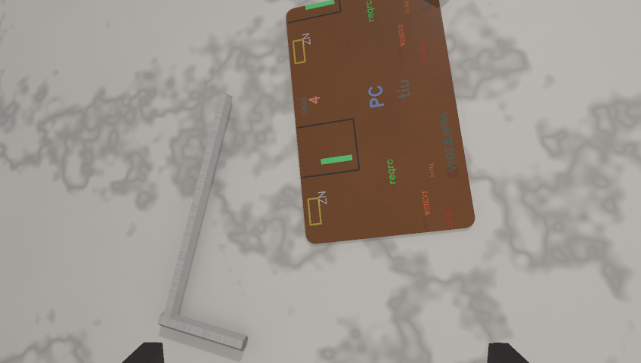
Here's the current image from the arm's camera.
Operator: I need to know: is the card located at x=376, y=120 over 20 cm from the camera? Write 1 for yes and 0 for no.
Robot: 0
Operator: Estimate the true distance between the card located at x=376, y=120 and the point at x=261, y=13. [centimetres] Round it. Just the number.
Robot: 6
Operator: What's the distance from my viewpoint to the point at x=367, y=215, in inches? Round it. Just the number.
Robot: 5
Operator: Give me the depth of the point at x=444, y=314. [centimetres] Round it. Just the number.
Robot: 12
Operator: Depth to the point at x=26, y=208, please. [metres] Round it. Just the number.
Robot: 0.16
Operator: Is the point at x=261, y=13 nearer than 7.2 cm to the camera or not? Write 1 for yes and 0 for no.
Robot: 0
